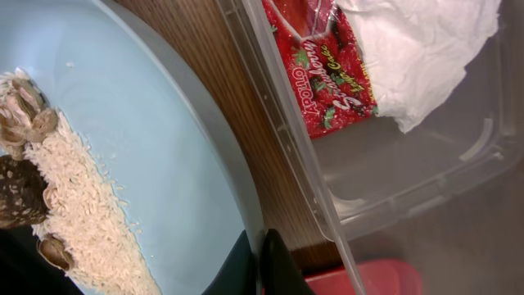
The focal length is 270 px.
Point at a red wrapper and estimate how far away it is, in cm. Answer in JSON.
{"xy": [315, 40], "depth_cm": 15.9}
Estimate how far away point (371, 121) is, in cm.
20.0
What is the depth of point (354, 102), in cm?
17.7
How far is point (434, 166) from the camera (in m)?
0.22
